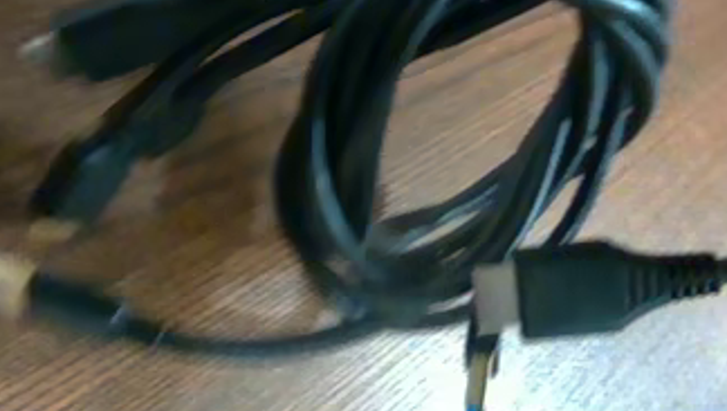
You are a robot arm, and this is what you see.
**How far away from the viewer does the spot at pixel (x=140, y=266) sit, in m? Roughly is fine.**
Roughly 0.18 m.

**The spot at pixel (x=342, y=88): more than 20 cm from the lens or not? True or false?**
false

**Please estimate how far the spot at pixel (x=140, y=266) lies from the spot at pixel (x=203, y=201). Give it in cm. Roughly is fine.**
Straight line: 3 cm.

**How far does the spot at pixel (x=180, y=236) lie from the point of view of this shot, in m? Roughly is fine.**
The camera is 0.19 m from the spot at pixel (x=180, y=236).

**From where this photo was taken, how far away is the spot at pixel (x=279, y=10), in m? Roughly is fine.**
0.14 m from the camera.

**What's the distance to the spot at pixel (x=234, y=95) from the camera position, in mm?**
215 mm from the camera.

